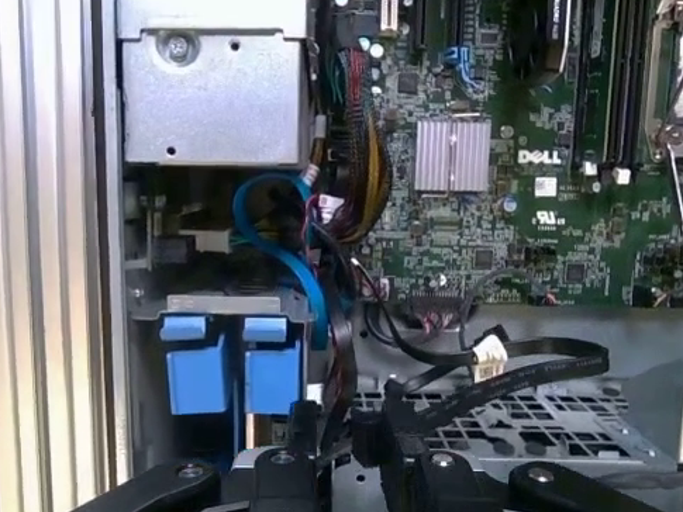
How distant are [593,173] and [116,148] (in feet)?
0.86

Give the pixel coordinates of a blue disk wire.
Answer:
[299, 267]

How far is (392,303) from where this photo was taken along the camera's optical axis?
355mm

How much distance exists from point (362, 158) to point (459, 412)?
130mm

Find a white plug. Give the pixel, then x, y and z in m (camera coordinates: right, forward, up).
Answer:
(489, 359), at (0.061, 0.236, -0.043)

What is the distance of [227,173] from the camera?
0.28 metres

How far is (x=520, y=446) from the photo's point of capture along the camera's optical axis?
11.88 inches

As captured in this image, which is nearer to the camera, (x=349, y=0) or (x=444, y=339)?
(x=349, y=0)

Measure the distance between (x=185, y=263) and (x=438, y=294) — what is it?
0.17 meters

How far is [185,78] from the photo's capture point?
0.19 metres

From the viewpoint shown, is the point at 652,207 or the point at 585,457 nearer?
the point at 585,457

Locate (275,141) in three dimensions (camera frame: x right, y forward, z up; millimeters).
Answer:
(-24, 196, 41)

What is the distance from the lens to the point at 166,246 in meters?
0.23

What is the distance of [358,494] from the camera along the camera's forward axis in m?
0.29

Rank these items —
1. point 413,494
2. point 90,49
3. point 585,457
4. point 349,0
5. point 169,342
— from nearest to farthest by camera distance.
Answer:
1. point 413,494
2. point 169,342
3. point 585,457
4. point 349,0
5. point 90,49

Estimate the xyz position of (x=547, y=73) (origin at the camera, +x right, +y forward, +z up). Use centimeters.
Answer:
(9.9, 27.4, 8.8)

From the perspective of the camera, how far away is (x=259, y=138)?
0.20 metres

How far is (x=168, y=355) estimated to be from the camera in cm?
21.3

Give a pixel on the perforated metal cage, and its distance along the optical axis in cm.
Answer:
(531, 417), 33.8 cm

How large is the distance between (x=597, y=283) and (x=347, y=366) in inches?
7.58
